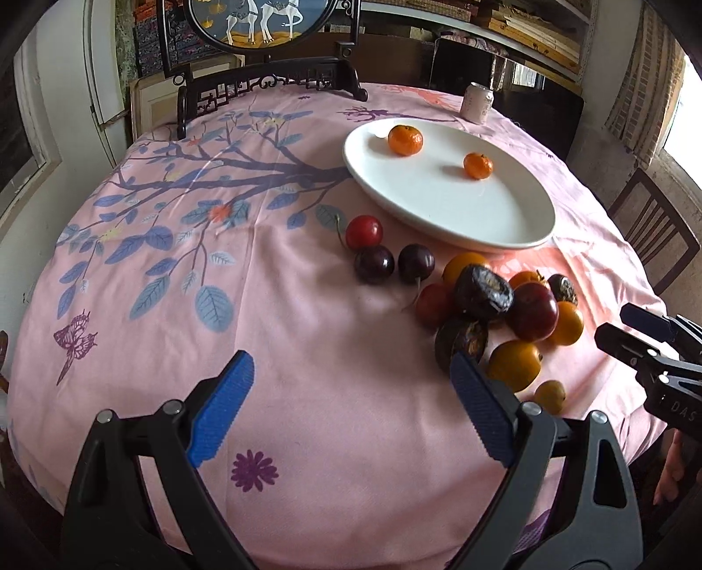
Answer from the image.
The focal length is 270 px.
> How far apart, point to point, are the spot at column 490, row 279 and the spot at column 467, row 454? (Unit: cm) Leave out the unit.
10.8
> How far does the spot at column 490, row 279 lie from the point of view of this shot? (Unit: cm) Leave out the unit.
14.9
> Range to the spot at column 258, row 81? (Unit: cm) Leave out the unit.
41.3
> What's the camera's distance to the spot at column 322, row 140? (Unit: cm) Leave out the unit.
32.9
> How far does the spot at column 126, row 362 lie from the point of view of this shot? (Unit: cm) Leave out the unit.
13.7
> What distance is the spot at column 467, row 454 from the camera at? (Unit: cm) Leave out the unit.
12.4
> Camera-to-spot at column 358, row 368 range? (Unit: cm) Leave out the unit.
15.9
